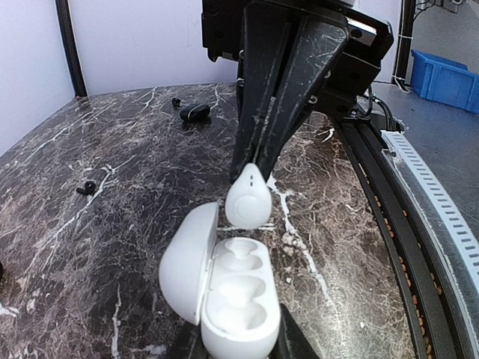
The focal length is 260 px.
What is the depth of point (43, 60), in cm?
54.6
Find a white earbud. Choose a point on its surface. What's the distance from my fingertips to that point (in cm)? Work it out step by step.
Where the fingertips would meet: at (239, 316), depth: about 9.2 cm
White earbud: at (248, 205), depth: about 8.4 cm
Forward = object depth - fingertip depth = 8.4 - 9.2 = -0.8 cm
Right of the fingertips: about 0.3 cm
Down from the fingertips: about -4.6 cm
Distance = sqrt(forward^2 + right^2 + down^2) = sqrt((-0.8)^2 + 0.3^2 + (-4.6)^2) = 4.7 cm
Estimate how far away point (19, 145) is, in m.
0.450
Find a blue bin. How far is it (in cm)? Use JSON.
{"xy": [443, 80], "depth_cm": 48.1}
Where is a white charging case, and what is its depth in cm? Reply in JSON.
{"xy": [217, 284], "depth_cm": 8.1}
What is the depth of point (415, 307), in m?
0.163
